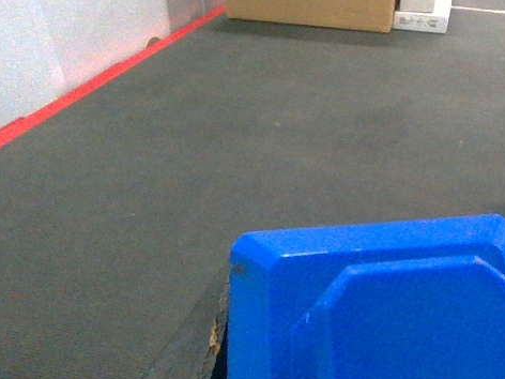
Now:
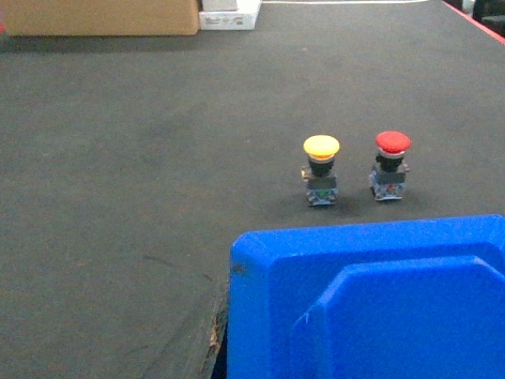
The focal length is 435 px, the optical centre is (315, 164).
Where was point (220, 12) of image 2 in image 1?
[416, 13]
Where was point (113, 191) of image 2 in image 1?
[341, 166]
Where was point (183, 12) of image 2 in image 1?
[384, 10]
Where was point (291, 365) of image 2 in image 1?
on the gripper
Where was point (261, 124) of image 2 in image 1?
[470, 127]
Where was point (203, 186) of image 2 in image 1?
[424, 177]
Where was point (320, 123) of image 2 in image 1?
out of view
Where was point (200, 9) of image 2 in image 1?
[397, 8]
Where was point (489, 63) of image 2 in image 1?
out of view
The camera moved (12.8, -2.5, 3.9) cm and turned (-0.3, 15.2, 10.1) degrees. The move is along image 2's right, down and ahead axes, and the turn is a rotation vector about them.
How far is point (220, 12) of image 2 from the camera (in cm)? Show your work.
Match in image 1: (416, 13)
Lens distortion: small
With the camera's turn undone = (416, 13) rotated by (0.3, -15.2, -10.1) degrees = (272, 8)
Parallax in x = 272 - 220 = 52 px
Pixels from centre = 272 - 315 = -43 px
Depth = (focal length * move right - pixels from centre * move ahead) / parallax = (435 * 12.8 - (-43) * 3.9) / 52 = (5568 - (-167.7)) / 52 = 5735.7 / 52 = 110.3 cm
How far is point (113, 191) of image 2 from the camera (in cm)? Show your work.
Match in image 1: (341, 166)
Lens distortion: small
With the camera's turn undone = (341, 166) rotated by (0.3, -15.2, -10.1) degrees = (225, 169)
Parallax in x = 225 - 113 = 112 px
Pixels from centre = 225 - 315 = -90 px
Depth = (focal length * move right - pixels from centre * move ahead) / parallax = (435 * 12.8 - (-90) * 3.9) / 112 = (5568 - (-351)) / 112 = 5919 / 112 = 52.8 cm
